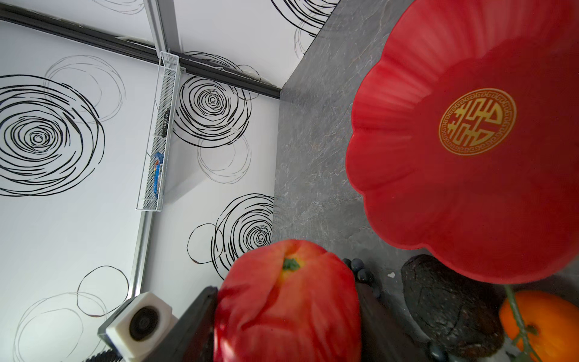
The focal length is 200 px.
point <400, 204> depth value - 9in
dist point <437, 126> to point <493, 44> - 3in
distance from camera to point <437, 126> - 9in
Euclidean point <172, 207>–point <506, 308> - 29in
